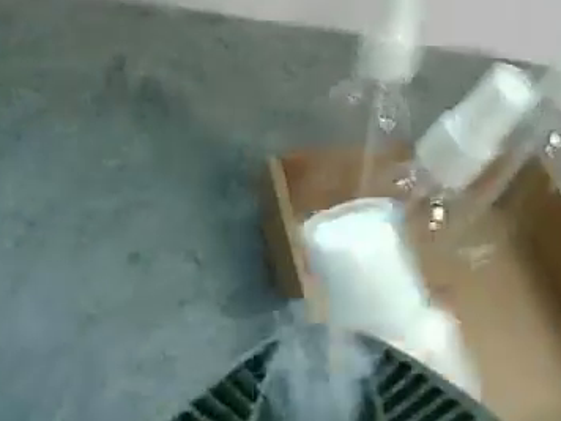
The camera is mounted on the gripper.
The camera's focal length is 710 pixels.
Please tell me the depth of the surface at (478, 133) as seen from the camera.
Approximately 9.2 in.
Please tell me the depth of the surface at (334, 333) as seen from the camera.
Approximately 4.9 in.
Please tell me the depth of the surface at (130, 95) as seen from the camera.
Approximately 15.6 in.
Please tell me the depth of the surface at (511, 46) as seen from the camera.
Approximately 19.2 in.
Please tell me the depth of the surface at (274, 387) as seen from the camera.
Approximately 4.7 in.
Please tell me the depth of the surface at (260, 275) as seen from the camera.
Approximately 13.1 in.
